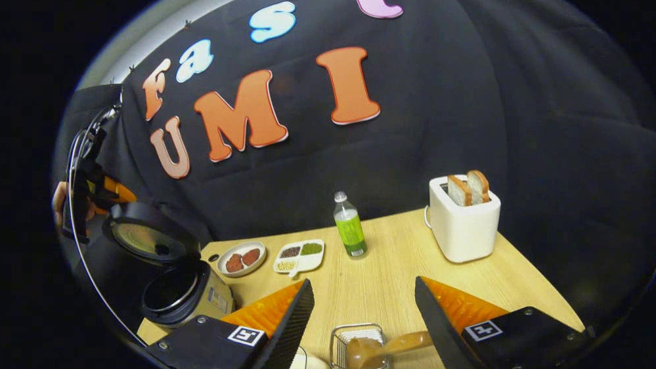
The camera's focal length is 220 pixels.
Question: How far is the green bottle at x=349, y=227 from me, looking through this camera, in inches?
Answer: Approximately 19.7 in.

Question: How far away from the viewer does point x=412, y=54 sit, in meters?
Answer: Approximately 0.537 m.

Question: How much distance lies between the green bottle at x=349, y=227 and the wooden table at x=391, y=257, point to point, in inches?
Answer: Approximately 5.6 in.

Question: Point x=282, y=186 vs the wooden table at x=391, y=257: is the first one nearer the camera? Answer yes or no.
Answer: No.

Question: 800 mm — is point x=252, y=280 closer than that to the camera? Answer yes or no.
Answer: Yes.

